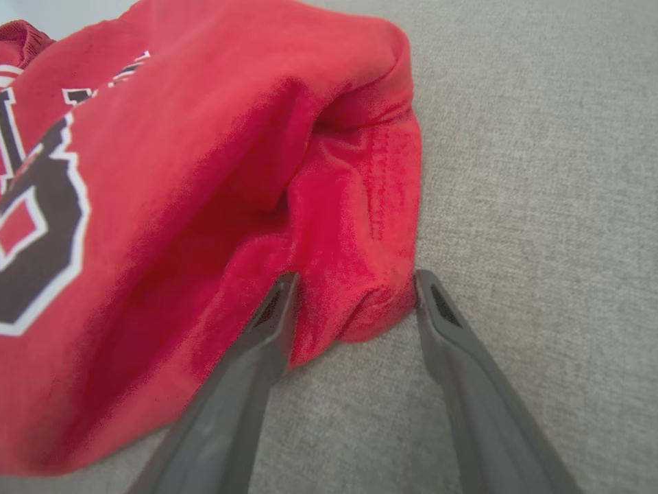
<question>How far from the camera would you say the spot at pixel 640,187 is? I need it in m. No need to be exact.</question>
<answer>0.09</answer>
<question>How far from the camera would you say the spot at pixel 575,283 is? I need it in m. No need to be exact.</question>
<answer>0.09</answer>
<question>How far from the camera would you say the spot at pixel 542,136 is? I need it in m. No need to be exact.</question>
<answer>0.12</answer>
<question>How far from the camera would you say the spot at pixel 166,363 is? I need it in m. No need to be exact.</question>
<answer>0.10</answer>
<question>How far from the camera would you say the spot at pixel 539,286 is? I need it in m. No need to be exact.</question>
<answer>0.09</answer>
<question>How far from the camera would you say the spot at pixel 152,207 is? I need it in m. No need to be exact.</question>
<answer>0.09</answer>
